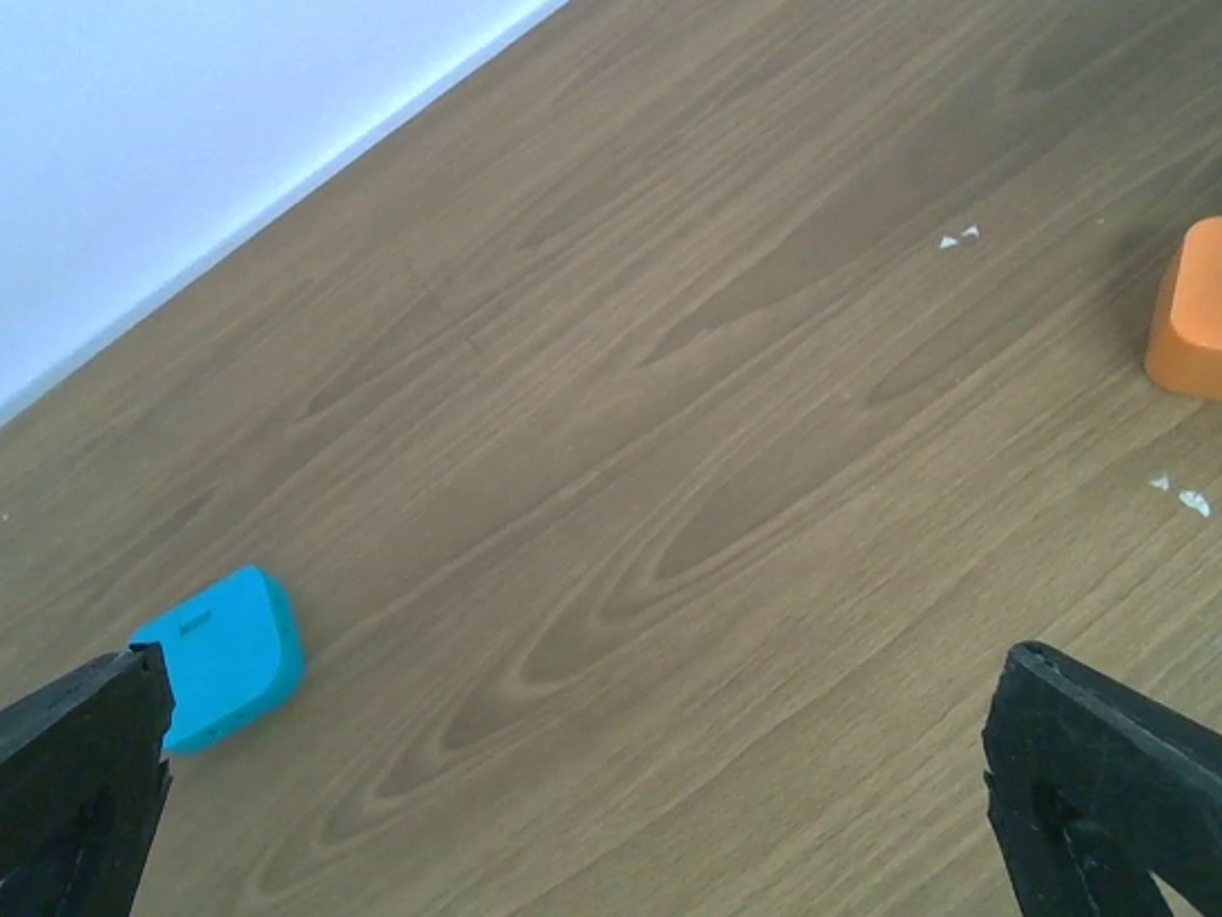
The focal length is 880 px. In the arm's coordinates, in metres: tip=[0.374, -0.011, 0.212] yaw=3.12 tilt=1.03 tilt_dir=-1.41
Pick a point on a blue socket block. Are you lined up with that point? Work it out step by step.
Blue socket block: pixel (228, 643)
Spot straight below the gripper: (778, 845)
Offset right in the picture ≈ -0.194 m
Offset up in the picture ≈ 0.074 m
Picture right, in the arm's axes = (cos(yaw), sin(yaw)) = (cos(3.12), sin(3.12)) = (-1.000, 0.022)
Picture up, in the arm's axes = (-sin(yaw), cos(yaw)) = (-0.022, -1.000)
Move = offset right * picture right + offset up * picture up = -0.194 * (-1.000, 0.022) + 0.074 * (-0.022, -1.000) = (0.192, -0.078) m
Target = tip + move = (0.374, -0.011) + (0.192, -0.078) = (0.566, -0.089) m
Length of the move = sqrt(0.192^2 + (-0.078)^2) = 0.207 m
Lined up (within 0.02 m)? 0.207 >= 0.02, so no
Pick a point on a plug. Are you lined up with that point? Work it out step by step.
Plug: pixel (1216, 342)
Spot straight below the gripper: (778, 845)
Offset right in the picture ≈ 0.149 m
Offset up in the picture ≈ 0.125 m
Picture right, in the arm's axes = (cos(yaw), sin(yaw)) = (cos(3.12), sin(3.12)) = (-1.000, 0.022)
Picture up, in the arm's axes = (-sin(yaw), cos(yaw)) = (-0.022, -1.000)
Move = offset right * picture right + offset up * picture up = 0.149 * (-1.000, 0.022) + 0.125 * (-0.022, -1.000) = (-0.152, -0.122) m
Target = tip + move = (0.374, -0.011) + (-0.152, -0.122) = (0.222, -0.133) m
Length of the move = sqrt((-0.152)^2 + (-0.122)^2) = 0.195 m
Lined up (within 0.02 m)? 0.195 >= 0.02, so no
